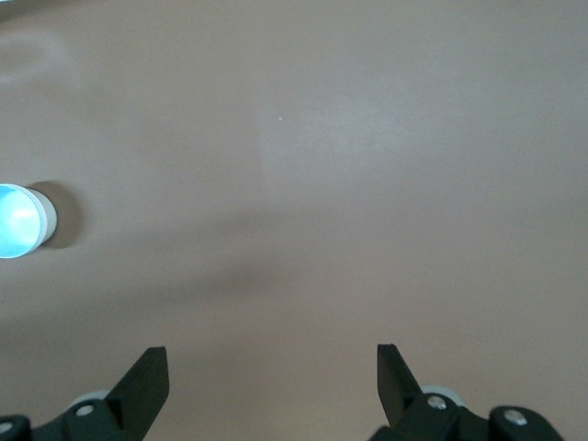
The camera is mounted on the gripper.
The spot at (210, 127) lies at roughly 60 centimetres from the camera.
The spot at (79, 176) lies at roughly 62 centimetres from the camera.
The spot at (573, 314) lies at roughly 64 centimetres from the camera.
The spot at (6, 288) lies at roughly 65 centimetres from the camera.
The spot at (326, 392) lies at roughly 67 centimetres from the camera.
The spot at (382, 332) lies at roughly 65 centimetres from the camera.
